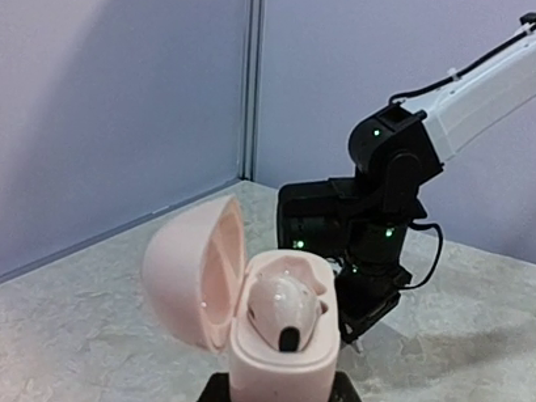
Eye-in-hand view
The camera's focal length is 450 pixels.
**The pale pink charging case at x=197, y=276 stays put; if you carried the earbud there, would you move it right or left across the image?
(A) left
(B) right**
(A) left

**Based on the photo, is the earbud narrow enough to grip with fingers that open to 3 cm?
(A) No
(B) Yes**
(B) Yes

